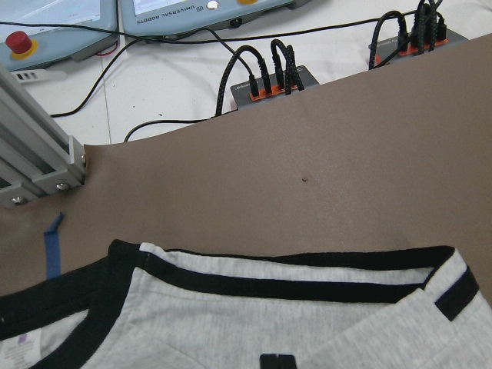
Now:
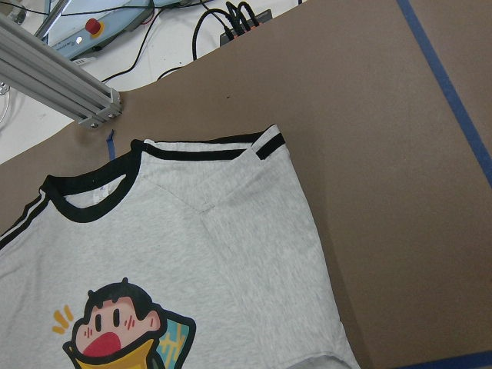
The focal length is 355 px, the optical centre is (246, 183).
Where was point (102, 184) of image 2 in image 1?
[25, 329]
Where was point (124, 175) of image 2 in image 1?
[83, 314]
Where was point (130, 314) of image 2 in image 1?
out of view
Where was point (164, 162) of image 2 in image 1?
[187, 295]
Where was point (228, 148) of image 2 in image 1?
[328, 278]
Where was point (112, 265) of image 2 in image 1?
out of view
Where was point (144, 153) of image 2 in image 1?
[138, 271]
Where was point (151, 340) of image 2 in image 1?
out of view
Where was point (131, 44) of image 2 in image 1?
[76, 78]
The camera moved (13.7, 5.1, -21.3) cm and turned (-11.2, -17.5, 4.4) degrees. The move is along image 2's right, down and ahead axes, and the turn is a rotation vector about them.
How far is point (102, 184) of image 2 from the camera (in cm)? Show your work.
Same point in image 1: (25, 329)
Lens distortion: small
With the camera's turn undone = (25, 329) rotated by (11.2, 17.5, -4.4) degrees = (170, 250)
Shift in x = 170 − 102 = 68 px
Pixels from centre = 170 − 246 = -76 px
Depth = (focal length × move right − pixels from centre × move ahead) / shift = (355 × 13.7 − (-76) × (-21.3)) / 68 = (4863.5 − 1618.8) / 68 = 3244.7 / 68 = 47.7 cm
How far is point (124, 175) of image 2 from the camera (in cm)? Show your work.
Same point in image 1: (83, 314)
Lens distortion: small
With the camera's turn undone = (83, 314) rotated by (11.2, 17.5, -4.4) degrees = (213, 239)
Shift in x = 213 − 124 = 89 px
Pixels from centre = 213 − 246 = -33 px
Depth = (focal length × move right − pixels from centre × move ahead) / shift = (355 × 13.7 − (-33) × (-21.3)) / 89 = (4863.5 − 702.9) / 89 = 4160.6 / 89 = 46.7 cm
